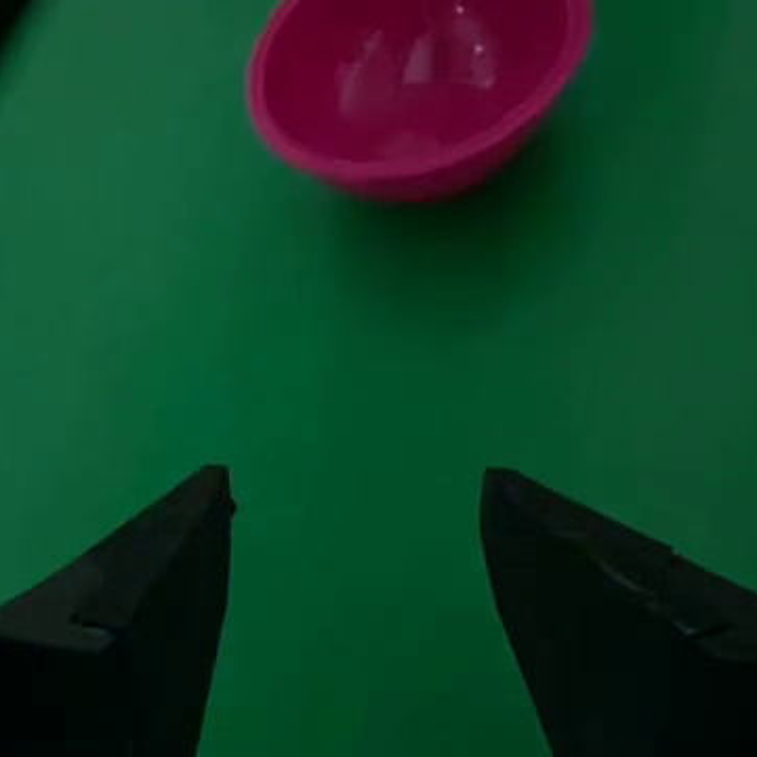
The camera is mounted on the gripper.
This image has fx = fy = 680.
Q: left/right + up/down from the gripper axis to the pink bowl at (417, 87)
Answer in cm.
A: Right: 3 cm / up: 8 cm
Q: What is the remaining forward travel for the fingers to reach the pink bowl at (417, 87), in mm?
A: 208 mm
